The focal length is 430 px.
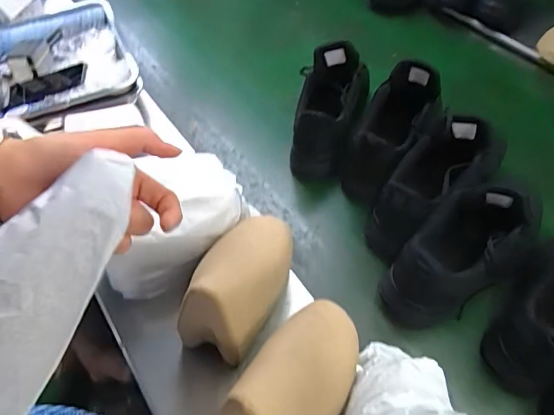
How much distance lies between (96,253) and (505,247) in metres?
0.477

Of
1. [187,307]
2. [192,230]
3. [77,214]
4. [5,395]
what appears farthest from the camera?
[192,230]

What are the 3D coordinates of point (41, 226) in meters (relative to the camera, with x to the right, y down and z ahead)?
(-0.120, 0.010, 0.219)

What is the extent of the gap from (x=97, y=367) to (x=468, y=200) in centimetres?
69.0

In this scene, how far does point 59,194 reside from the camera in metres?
0.232

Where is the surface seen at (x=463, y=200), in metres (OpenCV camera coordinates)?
(0.238, -0.009, 0.545)

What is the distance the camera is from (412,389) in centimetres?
39.7

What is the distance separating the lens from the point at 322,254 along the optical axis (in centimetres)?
64.5

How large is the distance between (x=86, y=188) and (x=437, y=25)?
1051mm

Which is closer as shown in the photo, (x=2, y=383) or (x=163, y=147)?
(x=2, y=383)

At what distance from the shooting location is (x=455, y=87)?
0.982m

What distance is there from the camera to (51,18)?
2.958 ft

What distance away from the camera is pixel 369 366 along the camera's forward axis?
46.0 centimetres

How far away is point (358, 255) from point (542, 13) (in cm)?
76.2

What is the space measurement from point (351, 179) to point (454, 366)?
312 mm

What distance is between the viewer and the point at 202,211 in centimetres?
53.5

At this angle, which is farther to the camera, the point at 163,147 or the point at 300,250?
the point at 300,250

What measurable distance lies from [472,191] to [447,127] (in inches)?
4.21

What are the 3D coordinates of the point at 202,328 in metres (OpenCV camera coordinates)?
(-0.083, 0.134, 0.475)

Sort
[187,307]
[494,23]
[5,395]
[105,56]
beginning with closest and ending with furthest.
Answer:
[5,395], [187,307], [105,56], [494,23]

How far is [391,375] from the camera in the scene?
42.4cm

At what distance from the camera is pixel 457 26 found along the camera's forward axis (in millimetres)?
1034

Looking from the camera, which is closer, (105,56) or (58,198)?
(58,198)
